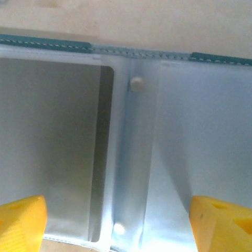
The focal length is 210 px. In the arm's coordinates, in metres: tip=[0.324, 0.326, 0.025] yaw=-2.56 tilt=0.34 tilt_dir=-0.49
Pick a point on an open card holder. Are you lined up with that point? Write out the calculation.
Open card holder: pixel (212, 132)
Where the gripper would land: (119, 203)
Offset right in the picture ≈ 0.039 m
Offset up in the picture ≈ 0.034 m
Picture right, in the arm's axes = (cos(yaw), sin(yaw)) = (cos(-2.56), sin(-2.56)) = (-0.836, -0.549)
Picture up, in the arm's axes = (-sin(yaw), cos(yaw)) = (0.549, -0.836)
Move = offset right × picture right + offset up × picture up = 0.039 × (-0.836, -0.549) + 0.034 × (0.549, -0.836) = (-0.014, -0.050) m
Target = tip + move = (0.324, 0.326) + (-0.014, -0.050) = (0.310, 0.276) m
Length of the move = √((-0.014)² + (-0.050)²) = 0.052 m
Lined up (within 0.02 m)? 0.052 ≥ 0.02, so no
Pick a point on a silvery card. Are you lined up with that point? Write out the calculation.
Silvery card: pixel (49, 141)
Where the gripper would land: (119, 203)
Offset right in the picture ≈ -0.033 m
Offset up in the picture ≈ 0.028 m
Picture right, in the arm's axes = (cos(yaw), sin(yaw)) = (cos(-2.56), sin(-2.56)) = (-0.836, -0.549)
Picture up, in the arm's axes = (-sin(yaw), cos(yaw)) = (0.549, -0.836)
Move = offset right × picture right + offset up × picture up = -0.033 × (-0.836, -0.549) + 0.028 × (0.549, -0.836) = (0.043, -0.005) m
Target = tip + move = (0.324, 0.326) + (0.043, -0.005) = (0.367, 0.321) m
Length of the move = √(0.043² + (-0.005)²) = 0.043 m
Lined up (within 0.02 m)? 0.043 ≥ 0.02, so no
